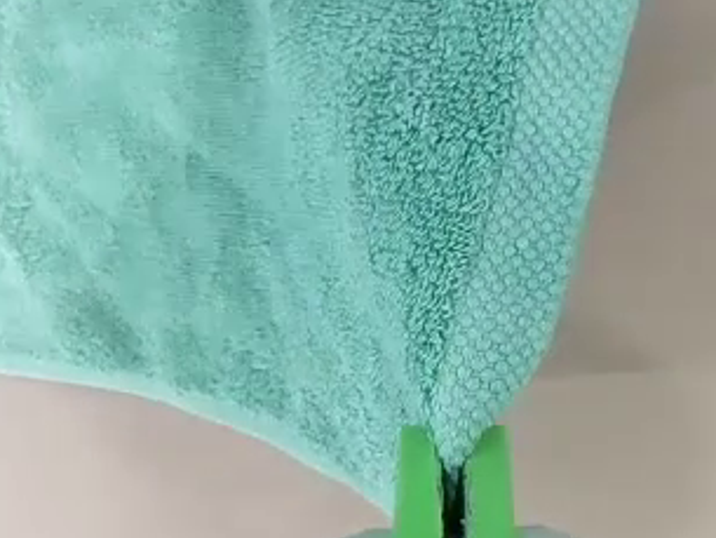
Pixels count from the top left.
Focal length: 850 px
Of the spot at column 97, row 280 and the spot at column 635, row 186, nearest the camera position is the spot at column 635, row 186.
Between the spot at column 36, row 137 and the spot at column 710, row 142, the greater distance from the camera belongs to the spot at column 36, row 137.
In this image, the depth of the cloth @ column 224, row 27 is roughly 10.3 inches.
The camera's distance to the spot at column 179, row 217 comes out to 11.2 inches.
